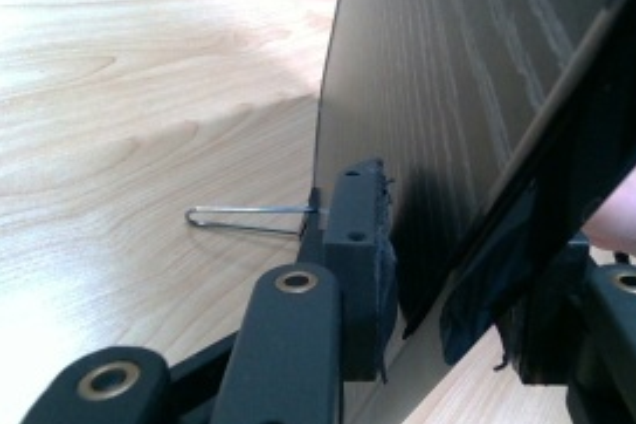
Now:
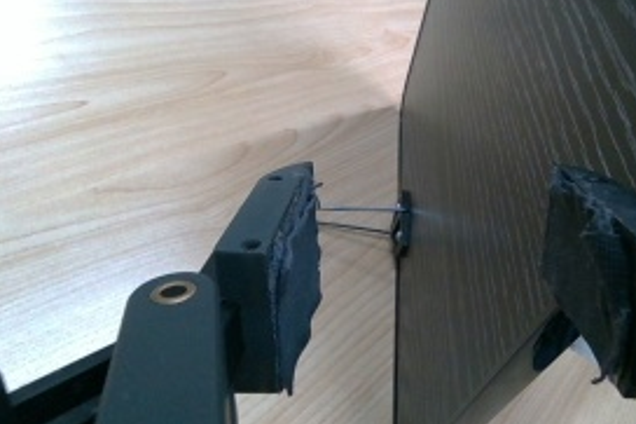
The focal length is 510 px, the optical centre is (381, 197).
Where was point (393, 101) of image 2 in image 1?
[312, 88]
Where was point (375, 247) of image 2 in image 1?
[282, 249]
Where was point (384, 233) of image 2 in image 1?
[293, 234]
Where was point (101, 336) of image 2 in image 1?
out of view
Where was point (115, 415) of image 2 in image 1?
on the gripper
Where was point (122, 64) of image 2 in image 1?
out of view
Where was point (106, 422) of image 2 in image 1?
on the gripper
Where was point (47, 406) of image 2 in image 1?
on the gripper
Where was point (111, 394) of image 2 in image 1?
on the gripper
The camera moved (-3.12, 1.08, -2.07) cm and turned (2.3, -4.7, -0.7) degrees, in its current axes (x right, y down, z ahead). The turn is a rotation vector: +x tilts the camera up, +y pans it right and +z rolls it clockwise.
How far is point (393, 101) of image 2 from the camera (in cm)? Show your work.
Same point in image 1: (312, 88)
Lens distortion: small
Without the rotation = (312, 88) rotated by (-2.3, 4.7, 0.7) degrees = (356, 109)
Parallax in x = 356 − 393 = -37 px
Pixels from centre = 356 − 381 = -25 px
Depth = (focal length × move right − pixels from centre × move ahead) / parallax = (510 × (-3.12) − (-25) × (-2.07)) / (-37) = (-1591.2 − 51.75) / (-37) = -1642.95 / (-37) = 44.4 cm
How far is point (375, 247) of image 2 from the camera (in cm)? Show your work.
Same point in image 1: (282, 249)
Lens distortion: small
Without the rotation = (282, 249) rotated by (-2.3, 4.7, 0.7) degrees = (324, 268)
Parallax in x = 324 − 375 = -51 px
Pixels from centre = 324 − 381 = -57 px
Depth = (focal length × move right − pixels from centre × move ahead) / parallax = (510 × (-3.12) − (-57) × (-2.07)) / (-51) = (-1591.2 − 117.99) / (-51) = -1709.19 / (-51) = 33.5 cm
